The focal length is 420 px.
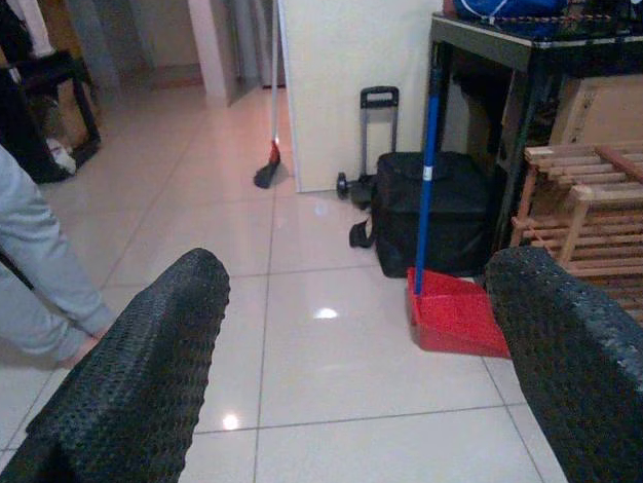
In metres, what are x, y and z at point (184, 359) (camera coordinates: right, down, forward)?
(-0.024, 0.021, 0.074)

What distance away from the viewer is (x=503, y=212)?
41.48 inches

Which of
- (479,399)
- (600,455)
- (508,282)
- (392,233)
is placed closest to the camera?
(600,455)

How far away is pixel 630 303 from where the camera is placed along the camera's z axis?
42.22 inches

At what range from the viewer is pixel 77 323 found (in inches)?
41.13

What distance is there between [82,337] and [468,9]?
4.454 feet

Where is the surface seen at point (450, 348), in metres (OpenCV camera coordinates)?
(0.314, 0.262, 1.019)

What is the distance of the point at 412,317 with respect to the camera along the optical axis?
1128 mm

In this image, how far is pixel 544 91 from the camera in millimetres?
935

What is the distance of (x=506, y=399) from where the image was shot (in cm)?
91.8

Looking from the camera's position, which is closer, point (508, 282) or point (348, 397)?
point (508, 282)

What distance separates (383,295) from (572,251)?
49.2 centimetres

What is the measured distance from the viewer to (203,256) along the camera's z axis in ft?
0.302

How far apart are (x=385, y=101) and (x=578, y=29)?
0.691 m

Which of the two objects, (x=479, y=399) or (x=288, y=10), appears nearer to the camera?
(x=479, y=399)

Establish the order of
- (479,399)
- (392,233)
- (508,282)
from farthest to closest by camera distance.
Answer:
(392,233)
(479,399)
(508,282)

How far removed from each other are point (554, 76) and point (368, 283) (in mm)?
704

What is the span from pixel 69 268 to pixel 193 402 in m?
1.091

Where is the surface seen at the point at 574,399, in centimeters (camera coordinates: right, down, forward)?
(4.2, 2.6, 6.9)

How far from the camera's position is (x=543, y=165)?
888 millimetres

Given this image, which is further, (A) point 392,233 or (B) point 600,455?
(A) point 392,233

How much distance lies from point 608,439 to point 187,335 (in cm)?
7.0

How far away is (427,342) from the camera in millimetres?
1017
